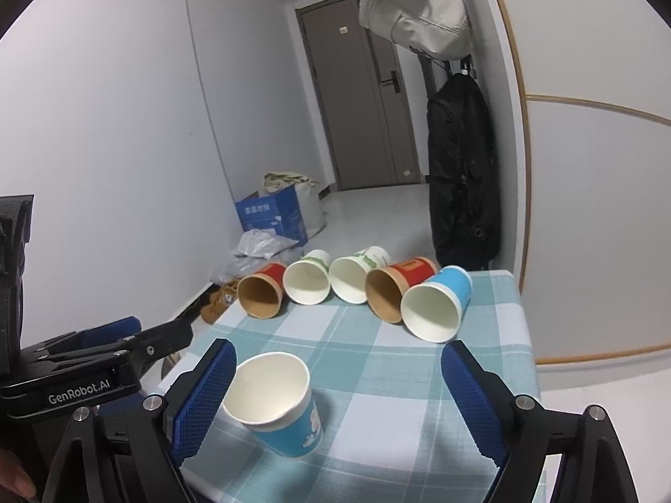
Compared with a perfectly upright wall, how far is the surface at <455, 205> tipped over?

Around 2 deg.

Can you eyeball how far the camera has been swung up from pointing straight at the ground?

Around 67 deg.

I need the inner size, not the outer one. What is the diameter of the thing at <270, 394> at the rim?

Around 0.062 m.

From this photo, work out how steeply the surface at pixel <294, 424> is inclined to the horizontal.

Around 84 deg.

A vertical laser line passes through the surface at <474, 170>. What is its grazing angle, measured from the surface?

Around 5 deg.

